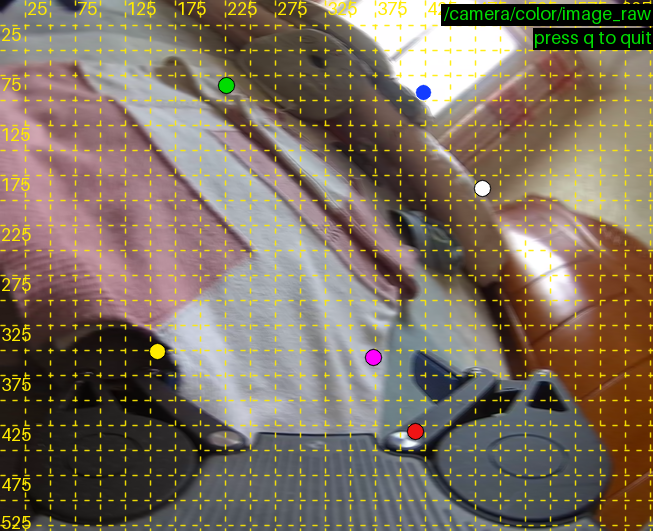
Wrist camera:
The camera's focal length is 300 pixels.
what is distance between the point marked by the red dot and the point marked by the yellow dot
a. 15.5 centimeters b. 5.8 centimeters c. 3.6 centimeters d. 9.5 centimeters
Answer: d
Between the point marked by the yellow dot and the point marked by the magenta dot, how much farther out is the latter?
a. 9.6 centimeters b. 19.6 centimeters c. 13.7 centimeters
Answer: c
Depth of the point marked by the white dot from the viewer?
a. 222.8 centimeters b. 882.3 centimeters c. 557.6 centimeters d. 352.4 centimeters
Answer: a
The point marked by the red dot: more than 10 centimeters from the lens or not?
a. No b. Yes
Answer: a
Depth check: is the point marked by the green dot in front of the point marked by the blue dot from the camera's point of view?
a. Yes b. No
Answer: a
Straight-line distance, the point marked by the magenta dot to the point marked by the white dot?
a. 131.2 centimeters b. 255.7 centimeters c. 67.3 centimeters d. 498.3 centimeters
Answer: b
